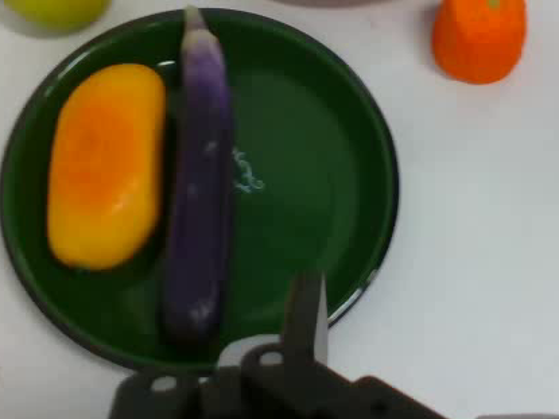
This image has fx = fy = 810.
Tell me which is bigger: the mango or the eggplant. eggplant
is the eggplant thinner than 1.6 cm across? No.
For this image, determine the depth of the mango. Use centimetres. 43.9
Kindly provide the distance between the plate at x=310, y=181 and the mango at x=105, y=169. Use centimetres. 11.8
